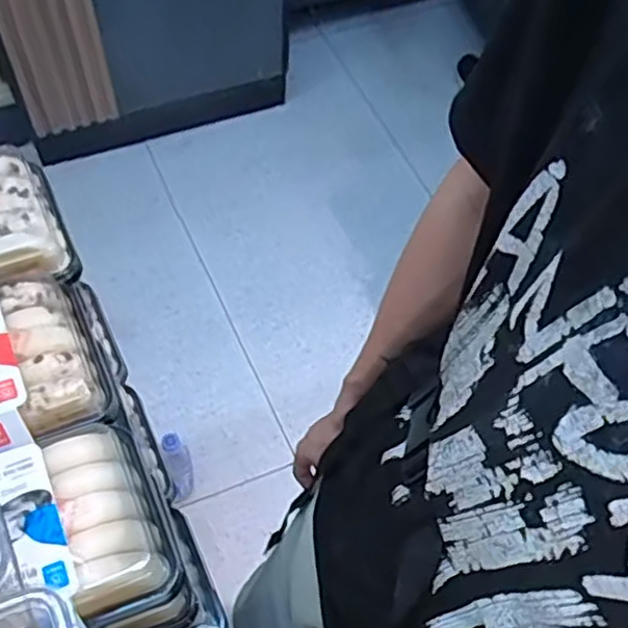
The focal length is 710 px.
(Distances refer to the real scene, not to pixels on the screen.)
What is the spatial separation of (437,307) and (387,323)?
0.154 ft

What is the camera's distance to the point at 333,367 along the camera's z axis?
59.02 inches

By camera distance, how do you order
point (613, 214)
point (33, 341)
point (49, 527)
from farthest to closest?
point (33, 341) > point (49, 527) > point (613, 214)

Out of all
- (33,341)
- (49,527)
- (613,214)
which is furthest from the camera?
(33,341)

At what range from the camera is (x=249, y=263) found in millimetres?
1613

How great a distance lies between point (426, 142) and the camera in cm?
189.1

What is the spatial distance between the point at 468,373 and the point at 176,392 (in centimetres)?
114.3

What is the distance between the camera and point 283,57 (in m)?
1.817

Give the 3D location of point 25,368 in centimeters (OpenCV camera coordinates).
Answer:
(-23.6, 4.9, 58.7)

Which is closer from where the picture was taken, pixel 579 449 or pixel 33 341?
pixel 579 449

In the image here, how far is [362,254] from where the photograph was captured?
167.7cm

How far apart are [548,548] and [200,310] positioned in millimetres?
1317

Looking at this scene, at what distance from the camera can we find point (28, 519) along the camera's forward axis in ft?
1.657

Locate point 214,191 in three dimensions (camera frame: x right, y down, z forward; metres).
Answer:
(-0.221, -0.254, 1.670)

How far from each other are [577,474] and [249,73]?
1.661m

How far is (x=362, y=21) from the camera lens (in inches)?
77.96

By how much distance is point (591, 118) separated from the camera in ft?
0.823

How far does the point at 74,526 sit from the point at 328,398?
0.982 metres

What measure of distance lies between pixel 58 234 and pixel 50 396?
19.9cm

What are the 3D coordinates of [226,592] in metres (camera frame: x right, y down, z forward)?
(-0.158, 0.498, 1.199)

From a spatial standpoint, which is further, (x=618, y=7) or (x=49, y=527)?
(x=49, y=527)

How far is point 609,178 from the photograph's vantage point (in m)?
0.241
